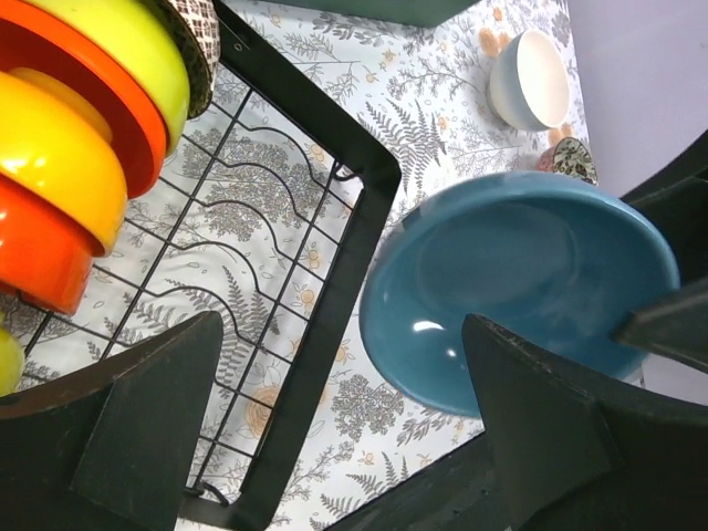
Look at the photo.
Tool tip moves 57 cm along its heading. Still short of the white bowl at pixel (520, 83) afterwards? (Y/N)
N.
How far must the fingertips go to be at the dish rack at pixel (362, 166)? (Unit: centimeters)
25.3 cm.
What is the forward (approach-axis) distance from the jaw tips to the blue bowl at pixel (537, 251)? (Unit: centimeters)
4.1 cm.
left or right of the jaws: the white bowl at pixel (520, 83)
Right.
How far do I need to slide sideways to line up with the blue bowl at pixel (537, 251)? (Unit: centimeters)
Right 8.2 cm.
